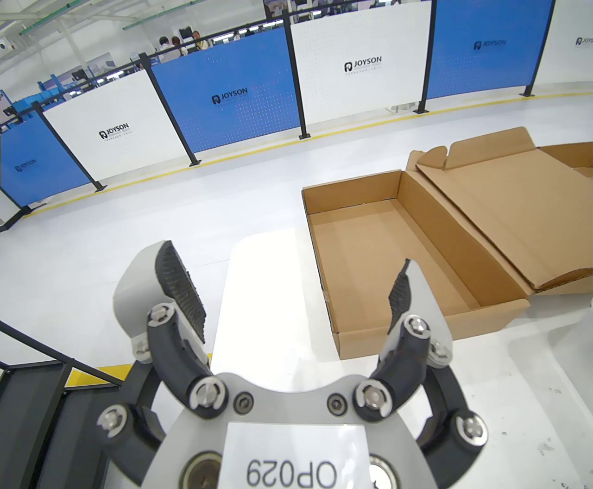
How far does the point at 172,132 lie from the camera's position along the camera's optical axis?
257.9 cm

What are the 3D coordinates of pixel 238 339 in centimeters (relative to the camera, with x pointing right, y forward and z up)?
(-7.1, 31.8, -12.8)

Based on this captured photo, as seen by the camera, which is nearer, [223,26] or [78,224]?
[78,224]

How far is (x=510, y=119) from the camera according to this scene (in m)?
2.084

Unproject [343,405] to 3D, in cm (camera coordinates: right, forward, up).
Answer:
(1.6, 6.2, -4.4)

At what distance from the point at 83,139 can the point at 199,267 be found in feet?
8.052

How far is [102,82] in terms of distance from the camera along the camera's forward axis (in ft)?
7.187

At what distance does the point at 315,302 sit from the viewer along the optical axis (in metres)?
0.341

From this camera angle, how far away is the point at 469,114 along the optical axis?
2.313 m

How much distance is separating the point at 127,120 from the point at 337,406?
332.8 centimetres

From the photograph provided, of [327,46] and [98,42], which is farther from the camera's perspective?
[98,42]

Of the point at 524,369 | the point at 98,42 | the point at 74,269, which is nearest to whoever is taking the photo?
the point at 524,369

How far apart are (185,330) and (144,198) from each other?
2747 mm

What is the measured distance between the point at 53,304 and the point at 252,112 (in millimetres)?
2590

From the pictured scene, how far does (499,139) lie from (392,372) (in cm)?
59.3

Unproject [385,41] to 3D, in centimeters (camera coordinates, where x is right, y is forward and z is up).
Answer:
(98.4, 210.4, 211.3)

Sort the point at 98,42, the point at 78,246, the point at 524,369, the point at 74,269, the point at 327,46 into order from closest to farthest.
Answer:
1. the point at 524,369
2. the point at 74,269
3. the point at 78,246
4. the point at 327,46
5. the point at 98,42

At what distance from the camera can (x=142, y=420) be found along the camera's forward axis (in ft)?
0.227

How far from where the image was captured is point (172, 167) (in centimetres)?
279.4

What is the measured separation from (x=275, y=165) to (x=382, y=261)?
7.056 feet

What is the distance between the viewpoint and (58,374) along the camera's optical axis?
2.228 ft

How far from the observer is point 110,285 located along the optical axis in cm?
150.3

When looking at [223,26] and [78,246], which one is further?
[223,26]
